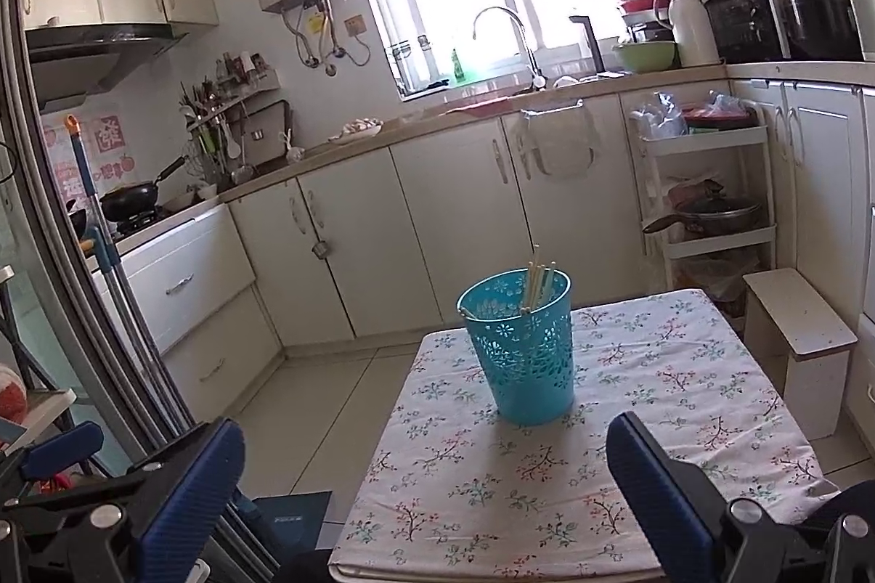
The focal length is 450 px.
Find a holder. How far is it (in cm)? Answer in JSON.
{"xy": [521, 345], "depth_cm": 45.9}
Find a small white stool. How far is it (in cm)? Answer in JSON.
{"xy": [801, 345], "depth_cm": 63.8}
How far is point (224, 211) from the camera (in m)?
1.569
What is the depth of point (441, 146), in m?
1.327
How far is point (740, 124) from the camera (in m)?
0.852
